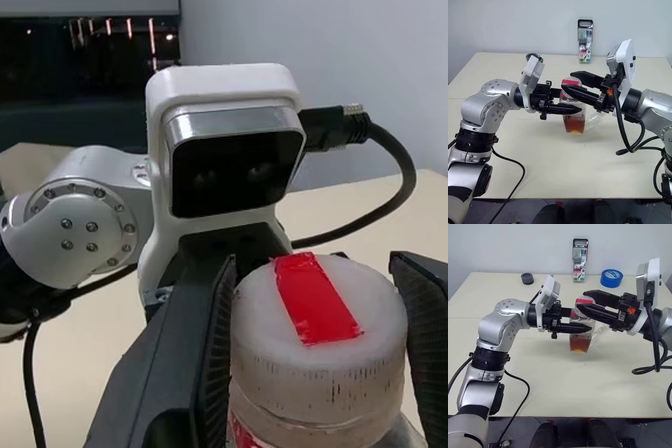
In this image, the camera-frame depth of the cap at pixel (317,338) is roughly 8 cm.
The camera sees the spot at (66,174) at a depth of 24 cm.
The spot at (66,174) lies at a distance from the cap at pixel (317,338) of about 19 cm.
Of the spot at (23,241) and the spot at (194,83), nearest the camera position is the spot at (194,83).
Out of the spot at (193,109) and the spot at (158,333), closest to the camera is the spot at (158,333).
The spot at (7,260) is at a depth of 24 cm.
